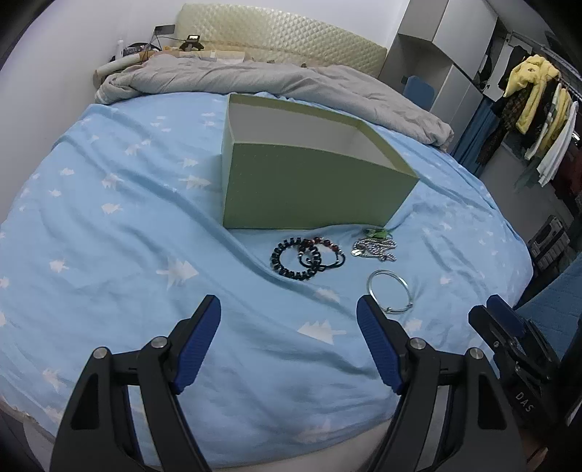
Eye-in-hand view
Along the viewing direction, how far away is pixel (227, 391), in cm? -> 13.9
Quick check: how far is pixel (227, 391) from pixel (134, 336), in cm? -> 8.9
How far off is pixel (438, 263) from pixel (402, 151), in cm? -> 48.4
How far does pixel (389, 183) lie from the point of view of this shot, in cm? -> 24.8
how far is it pixel (257, 100) to pixel (389, 183)
(in cm) -> 22.3
I'm trying to figure out how much farther back pixel (402, 151) is than pixel (257, 100). Any idea, in cm? -> 34.8
In this picture, how far from the camera is pixel (104, 173), in cm? -> 24.9
Pick the farther one: pixel (438, 263) or pixel (134, 336). -> pixel (438, 263)
